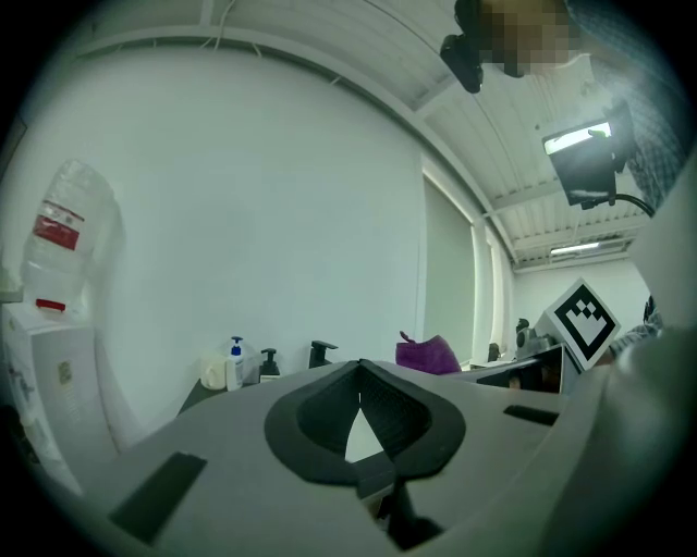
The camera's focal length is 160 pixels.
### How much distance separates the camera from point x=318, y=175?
704 mm.

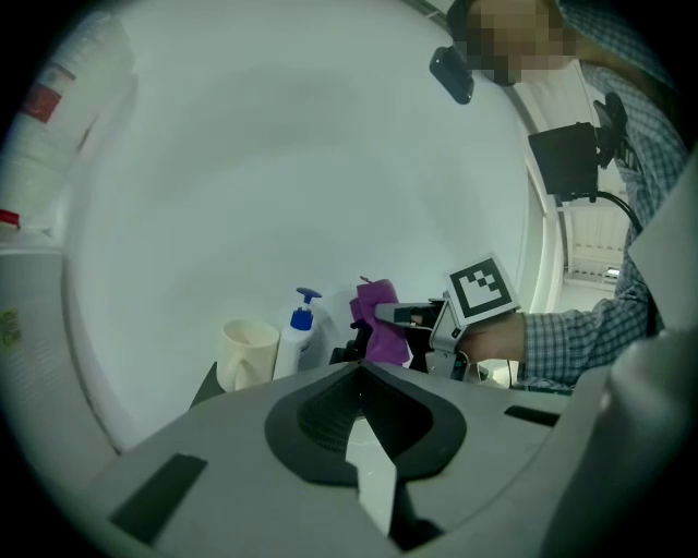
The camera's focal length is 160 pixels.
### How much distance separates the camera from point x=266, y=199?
227 mm.

